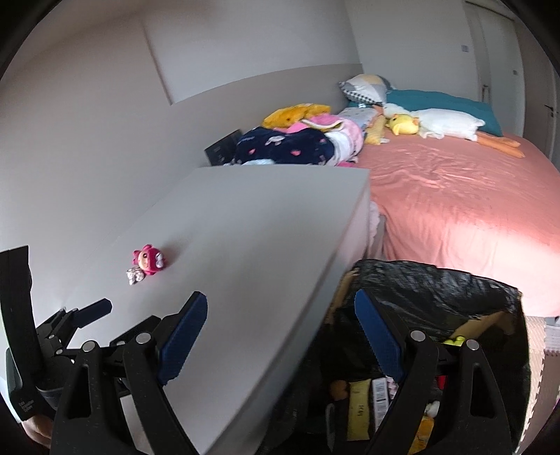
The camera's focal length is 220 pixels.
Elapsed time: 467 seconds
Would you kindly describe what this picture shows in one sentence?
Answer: A black gripper reaches into view beside a plain grey-white surface with a small pink toy-like item on it, with an open black bag of assorted items nearby and a bed with a pink sheet, pillows and folded fabrics in the background.
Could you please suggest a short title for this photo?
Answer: Robot gripper in a bedroom
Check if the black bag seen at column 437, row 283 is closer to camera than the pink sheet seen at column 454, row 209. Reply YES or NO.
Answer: YES
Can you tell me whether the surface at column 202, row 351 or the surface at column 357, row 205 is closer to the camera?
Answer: I'd say the surface at column 202, row 351.
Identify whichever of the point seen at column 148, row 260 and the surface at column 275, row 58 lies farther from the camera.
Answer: The surface at column 275, row 58 is more distant.
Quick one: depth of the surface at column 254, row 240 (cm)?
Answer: Close to 28.2 centimeters.
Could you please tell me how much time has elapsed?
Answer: The elapsed time is 467 seconds.
